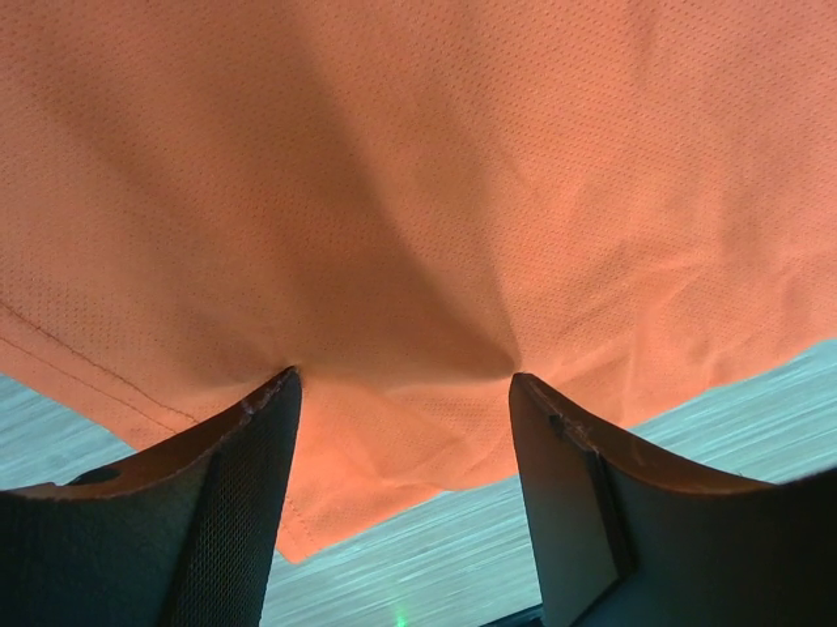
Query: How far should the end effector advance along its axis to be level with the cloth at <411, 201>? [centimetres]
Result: 1.6 centimeters.
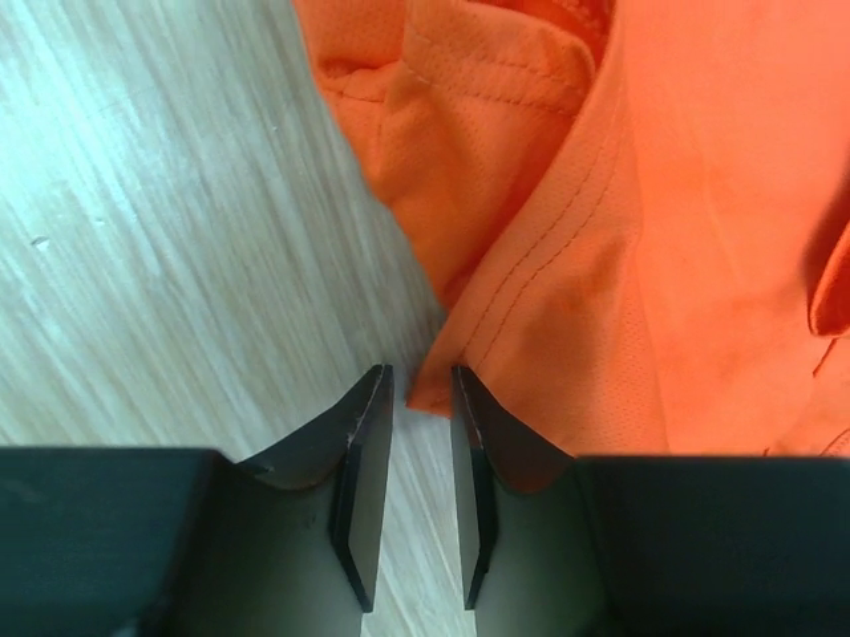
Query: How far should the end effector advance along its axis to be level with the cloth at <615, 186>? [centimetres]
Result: 1.6 centimeters.
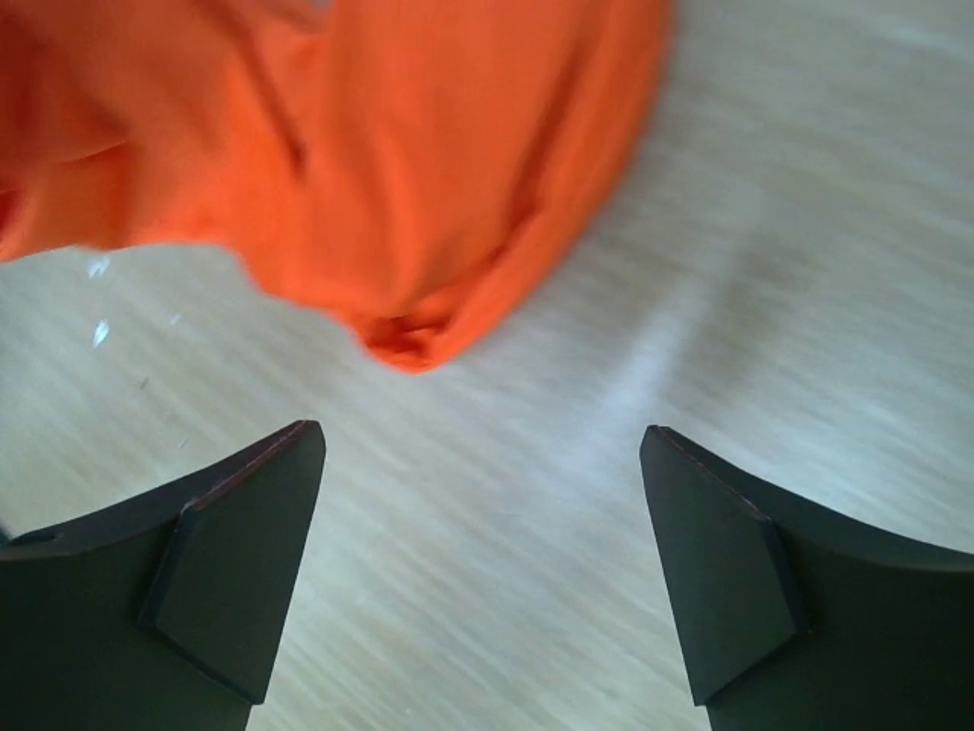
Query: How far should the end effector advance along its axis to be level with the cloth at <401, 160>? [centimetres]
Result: 11.1 centimeters.
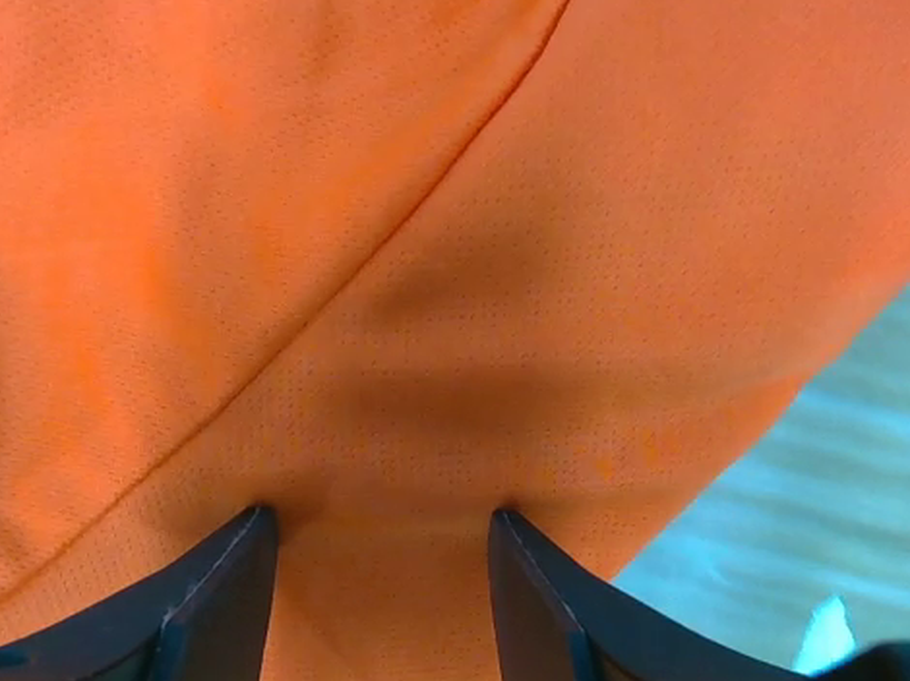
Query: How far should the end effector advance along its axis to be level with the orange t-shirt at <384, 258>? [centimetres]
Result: 3.6 centimeters.
